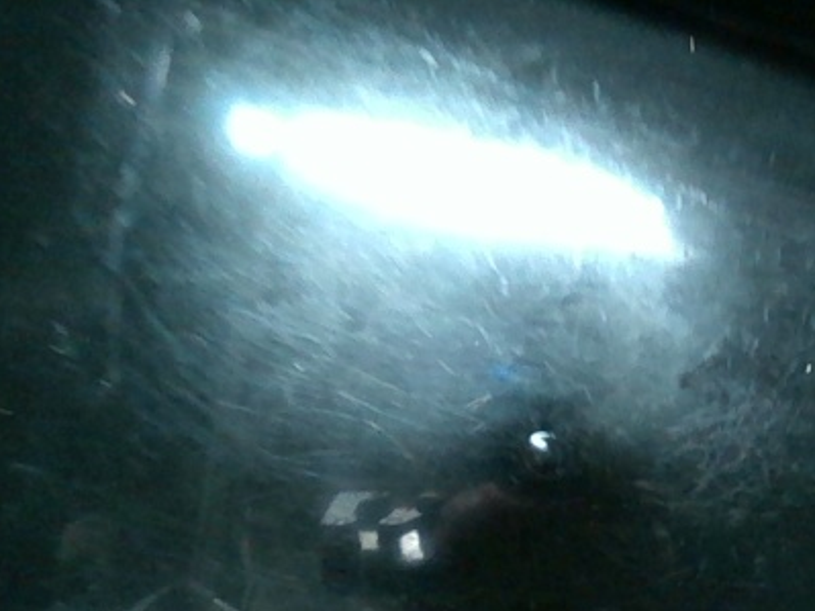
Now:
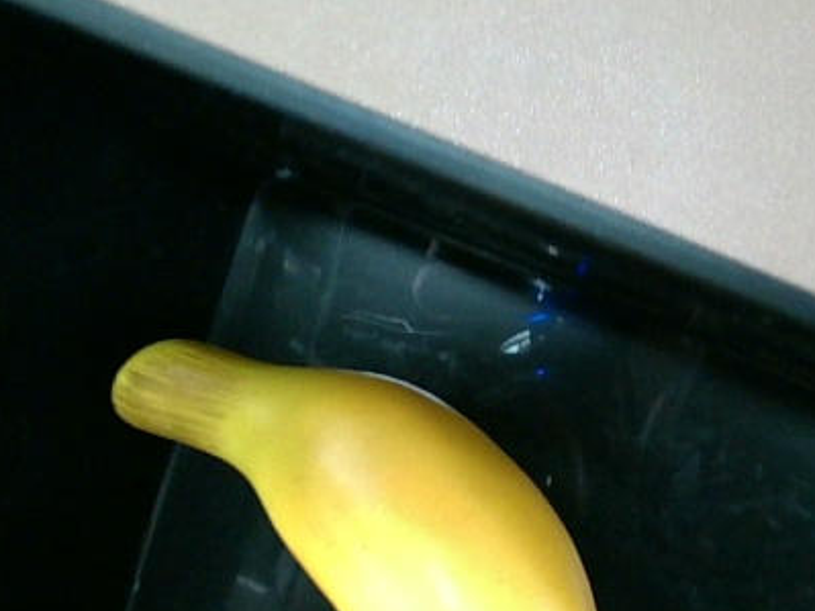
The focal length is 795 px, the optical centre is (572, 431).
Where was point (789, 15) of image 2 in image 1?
out of view
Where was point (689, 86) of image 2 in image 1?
out of view
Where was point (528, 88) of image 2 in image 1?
out of view
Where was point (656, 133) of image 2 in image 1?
out of view
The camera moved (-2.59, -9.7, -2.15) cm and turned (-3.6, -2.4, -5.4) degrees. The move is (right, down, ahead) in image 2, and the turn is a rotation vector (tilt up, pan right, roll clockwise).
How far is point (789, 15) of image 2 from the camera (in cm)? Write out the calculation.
Same point in image 1: out of view, so can't triangulate
Estimated depth ≈ 18.0 cm
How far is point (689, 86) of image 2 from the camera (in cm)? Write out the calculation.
Same point in image 1: out of view, so can't triangulate
Estimated depth ≈ 18.3 cm
